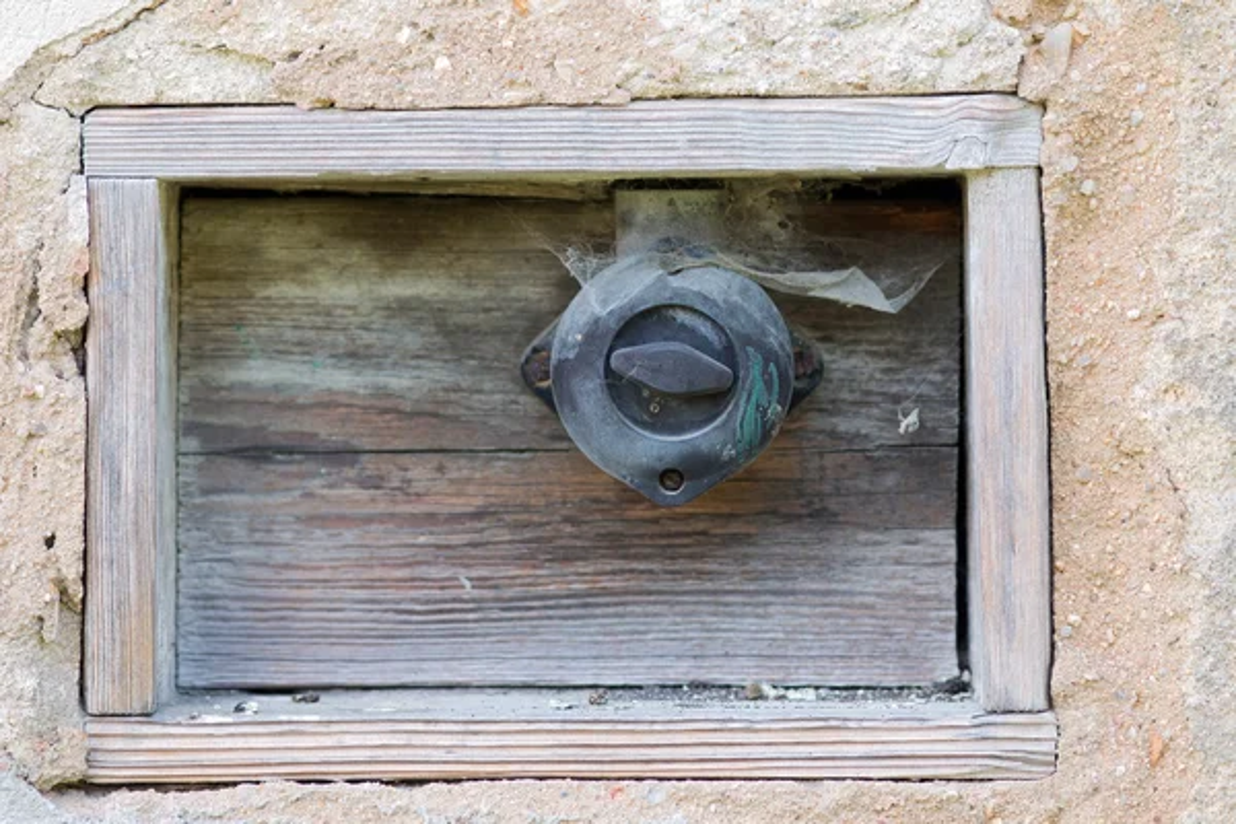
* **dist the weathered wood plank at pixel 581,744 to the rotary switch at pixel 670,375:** 0.111 meters.
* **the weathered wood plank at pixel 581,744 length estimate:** 0.279 meters.
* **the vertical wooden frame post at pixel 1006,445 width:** 0.021 meters.
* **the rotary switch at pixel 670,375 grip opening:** 0.086 meters.
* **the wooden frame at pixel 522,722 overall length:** 0.276 meters.
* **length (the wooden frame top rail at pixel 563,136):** 0.274 meters.
